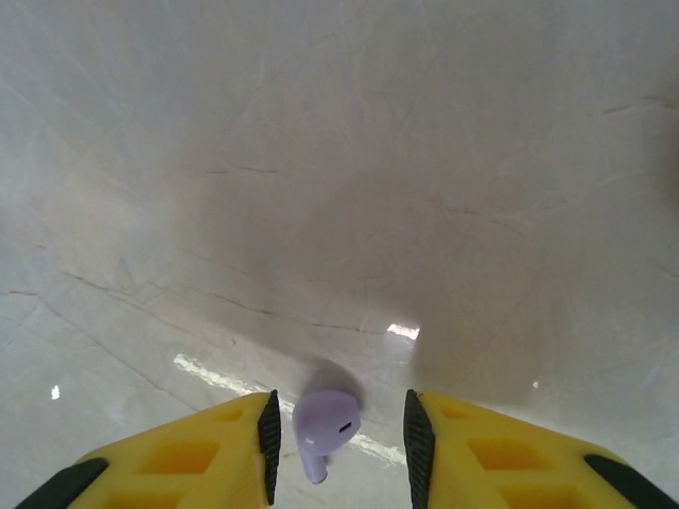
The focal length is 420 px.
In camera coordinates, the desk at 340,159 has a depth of 8.3 centimetres.
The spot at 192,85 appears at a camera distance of 8.5 centimetres.
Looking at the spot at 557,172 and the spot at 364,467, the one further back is the spot at 364,467.
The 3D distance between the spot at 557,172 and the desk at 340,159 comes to 4.0 centimetres.
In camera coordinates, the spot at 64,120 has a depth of 9.6 centimetres.
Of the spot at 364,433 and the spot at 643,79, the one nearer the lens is the spot at 643,79.
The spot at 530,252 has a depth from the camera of 8.0 centimetres.
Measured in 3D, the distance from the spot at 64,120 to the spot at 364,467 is 11.5 centimetres.
